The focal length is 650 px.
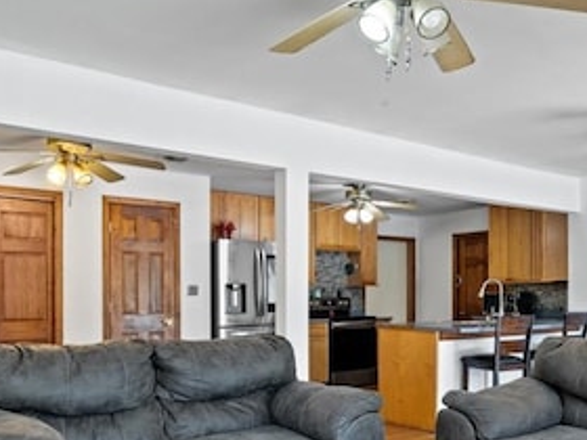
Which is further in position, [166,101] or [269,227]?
[269,227]

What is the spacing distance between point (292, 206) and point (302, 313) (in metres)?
0.71

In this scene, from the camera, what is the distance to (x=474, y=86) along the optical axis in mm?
3764

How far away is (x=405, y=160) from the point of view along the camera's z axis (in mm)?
5124

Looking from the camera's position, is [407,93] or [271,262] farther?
[271,262]

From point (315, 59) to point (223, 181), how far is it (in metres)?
3.36

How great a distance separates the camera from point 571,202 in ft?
21.1

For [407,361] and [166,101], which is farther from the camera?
[407,361]

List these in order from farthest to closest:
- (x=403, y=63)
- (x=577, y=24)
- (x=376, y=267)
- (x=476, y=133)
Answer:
(x=376, y=267) > (x=476, y=133) > (x=403, y=63) > (x=577, y=24)

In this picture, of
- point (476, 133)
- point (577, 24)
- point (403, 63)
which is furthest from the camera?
point (476, 133)

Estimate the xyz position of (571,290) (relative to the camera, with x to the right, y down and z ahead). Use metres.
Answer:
(3.02, 0.75, 6.64)

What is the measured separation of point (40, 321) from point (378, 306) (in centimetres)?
468

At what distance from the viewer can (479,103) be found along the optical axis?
408 centimetres

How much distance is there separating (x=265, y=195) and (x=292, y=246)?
2.93 metres

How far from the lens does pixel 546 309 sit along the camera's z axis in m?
7.21

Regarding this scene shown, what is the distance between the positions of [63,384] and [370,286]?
5.67 metres

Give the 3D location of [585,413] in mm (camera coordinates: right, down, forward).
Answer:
(1539, 1016, 3144)

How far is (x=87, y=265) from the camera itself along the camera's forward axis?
5972 millimetres

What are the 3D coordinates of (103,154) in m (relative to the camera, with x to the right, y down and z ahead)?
(-1.27, -0.43, 4.83)

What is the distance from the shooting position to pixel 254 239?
6982mm

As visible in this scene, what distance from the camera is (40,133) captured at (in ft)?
12.1

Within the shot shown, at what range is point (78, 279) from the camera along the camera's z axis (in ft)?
19.4

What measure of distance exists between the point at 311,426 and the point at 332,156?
218 centimetres
